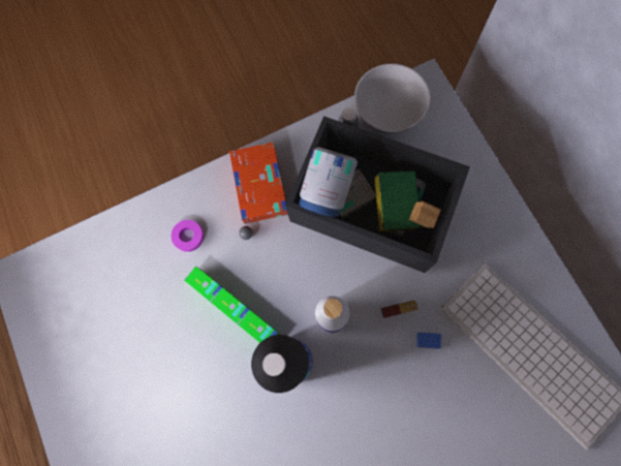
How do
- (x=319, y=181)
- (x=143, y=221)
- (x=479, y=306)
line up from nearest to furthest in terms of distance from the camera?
(x=319, y=181), (x=479, y=306), (x=143, y=221)

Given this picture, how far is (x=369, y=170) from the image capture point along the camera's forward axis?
1093 mm

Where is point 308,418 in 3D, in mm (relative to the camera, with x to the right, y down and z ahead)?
(-4, 357, 984)

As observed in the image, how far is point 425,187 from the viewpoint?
1.079m

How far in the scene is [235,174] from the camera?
106.5 centimetres

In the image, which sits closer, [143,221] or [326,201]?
[326,201]

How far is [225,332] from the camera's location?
3.371 feet

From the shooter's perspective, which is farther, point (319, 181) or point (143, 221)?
point (143, 221)

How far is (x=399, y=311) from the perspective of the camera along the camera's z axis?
100.5 cm

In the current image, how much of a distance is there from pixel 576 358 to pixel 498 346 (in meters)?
0.146

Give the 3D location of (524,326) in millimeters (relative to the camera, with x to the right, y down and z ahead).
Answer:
(416, 182, 991)

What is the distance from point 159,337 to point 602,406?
0.860m

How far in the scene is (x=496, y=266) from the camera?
3.402ft

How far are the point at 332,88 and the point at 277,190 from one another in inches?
39.90

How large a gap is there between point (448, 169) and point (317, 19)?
1.285 metres

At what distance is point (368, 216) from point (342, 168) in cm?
18.0

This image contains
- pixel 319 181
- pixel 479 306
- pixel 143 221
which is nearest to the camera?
pixel 319 181

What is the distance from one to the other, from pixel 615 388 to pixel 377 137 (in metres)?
0.651

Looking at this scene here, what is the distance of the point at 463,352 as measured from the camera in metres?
1.001

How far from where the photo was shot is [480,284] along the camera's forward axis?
1013 mm

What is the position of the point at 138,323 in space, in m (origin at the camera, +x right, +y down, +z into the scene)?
(-0.355, 0.185, 1.039)

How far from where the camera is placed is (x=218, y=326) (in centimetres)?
103.1
